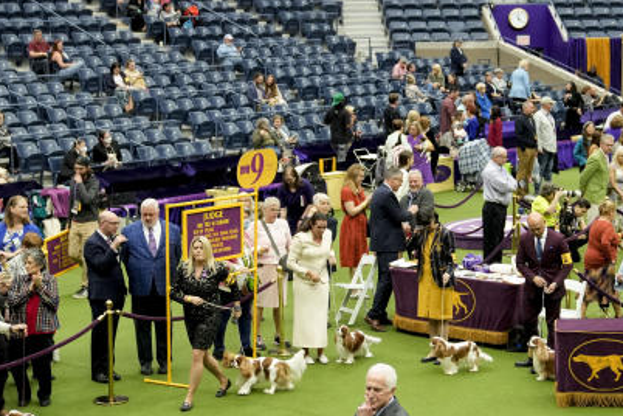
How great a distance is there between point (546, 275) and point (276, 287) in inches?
115

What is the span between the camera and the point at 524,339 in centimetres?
1497

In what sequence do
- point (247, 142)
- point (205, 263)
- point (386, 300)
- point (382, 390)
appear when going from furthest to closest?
point (247, 142)
point (386, 300)
point (205, 263)
point (382, 390)

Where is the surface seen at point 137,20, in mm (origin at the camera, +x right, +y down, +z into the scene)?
(-4089, -4406, 33187)

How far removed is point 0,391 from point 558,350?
5.19 metres

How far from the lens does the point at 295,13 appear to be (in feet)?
121

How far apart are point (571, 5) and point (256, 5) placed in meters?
9.44

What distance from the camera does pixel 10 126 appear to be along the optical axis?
24234mm

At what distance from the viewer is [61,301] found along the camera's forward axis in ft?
59.1

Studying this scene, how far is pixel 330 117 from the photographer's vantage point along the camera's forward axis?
25.3 m

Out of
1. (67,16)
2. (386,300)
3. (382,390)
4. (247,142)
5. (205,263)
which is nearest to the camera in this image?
(382,390)

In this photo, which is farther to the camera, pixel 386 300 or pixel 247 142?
pixel 247 142

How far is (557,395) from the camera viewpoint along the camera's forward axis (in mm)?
13078

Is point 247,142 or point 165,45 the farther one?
point 165,45

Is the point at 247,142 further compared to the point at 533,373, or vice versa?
the point at 247,142

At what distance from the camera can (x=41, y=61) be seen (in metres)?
28.5

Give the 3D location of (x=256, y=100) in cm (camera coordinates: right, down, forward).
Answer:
(-110, -216, 2811)

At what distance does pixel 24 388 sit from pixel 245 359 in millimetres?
2098

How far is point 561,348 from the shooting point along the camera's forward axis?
13005 millimetres

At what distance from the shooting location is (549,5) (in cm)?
3850

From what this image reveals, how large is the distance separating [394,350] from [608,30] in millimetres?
25499

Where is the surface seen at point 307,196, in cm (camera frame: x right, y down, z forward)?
(-5, -17, 2083)

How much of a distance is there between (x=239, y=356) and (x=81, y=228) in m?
4.58
